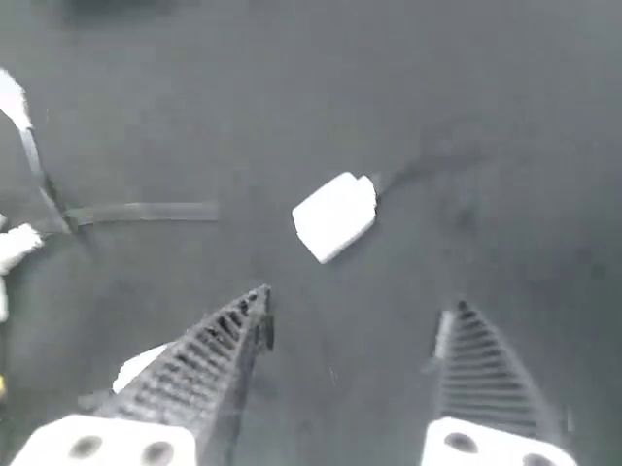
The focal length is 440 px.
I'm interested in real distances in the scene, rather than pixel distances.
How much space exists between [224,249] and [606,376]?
0.809 feet

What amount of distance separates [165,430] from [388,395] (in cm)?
22.0

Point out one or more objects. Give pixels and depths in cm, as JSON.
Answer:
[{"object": "lone white block", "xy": [335, 215], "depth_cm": 29.0}]

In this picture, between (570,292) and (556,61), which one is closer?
(570,292)

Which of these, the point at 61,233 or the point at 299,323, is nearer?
the point at 299,323

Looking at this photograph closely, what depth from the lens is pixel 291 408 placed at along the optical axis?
274mm

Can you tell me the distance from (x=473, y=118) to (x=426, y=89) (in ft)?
0.126

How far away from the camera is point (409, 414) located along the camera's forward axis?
0.875 feet

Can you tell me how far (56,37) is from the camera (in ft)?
1.140

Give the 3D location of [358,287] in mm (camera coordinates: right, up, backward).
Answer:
(34, -40, -285)

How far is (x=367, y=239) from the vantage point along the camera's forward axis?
0.953ft

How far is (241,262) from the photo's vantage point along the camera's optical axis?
0.295 m

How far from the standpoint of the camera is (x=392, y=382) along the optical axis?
10.67 inches

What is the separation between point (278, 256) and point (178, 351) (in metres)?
0.198

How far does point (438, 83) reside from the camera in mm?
309

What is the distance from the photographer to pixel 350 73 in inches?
12.48

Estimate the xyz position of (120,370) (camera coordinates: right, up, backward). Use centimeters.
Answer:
(-12.0, -9.3, -28.7)
